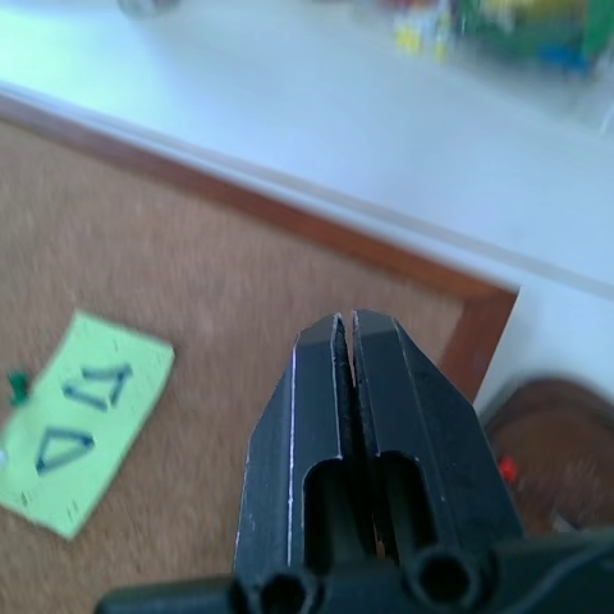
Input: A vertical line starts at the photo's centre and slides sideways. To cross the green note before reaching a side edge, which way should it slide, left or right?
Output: left
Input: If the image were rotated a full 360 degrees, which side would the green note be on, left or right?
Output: left
